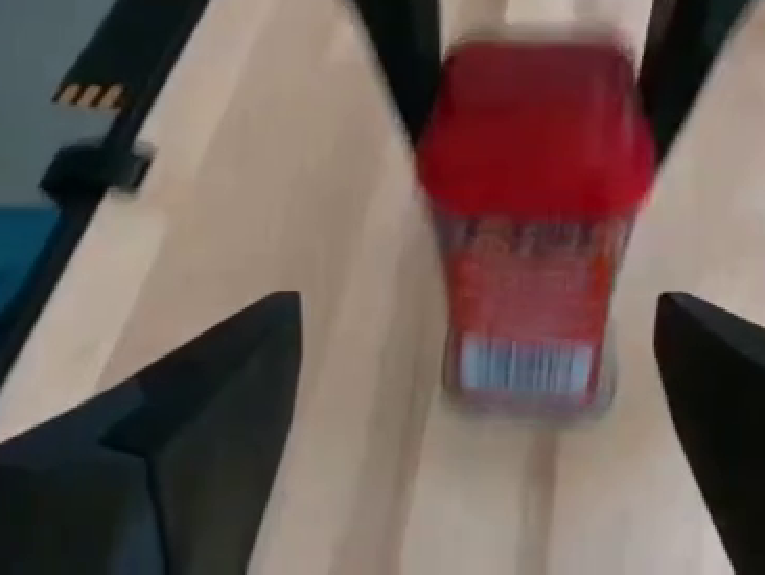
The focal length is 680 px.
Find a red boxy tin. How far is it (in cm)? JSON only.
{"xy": [534, 149], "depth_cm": 12.8}
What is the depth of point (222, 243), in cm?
31.0
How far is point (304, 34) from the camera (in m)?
0.38
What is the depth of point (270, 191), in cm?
32.3
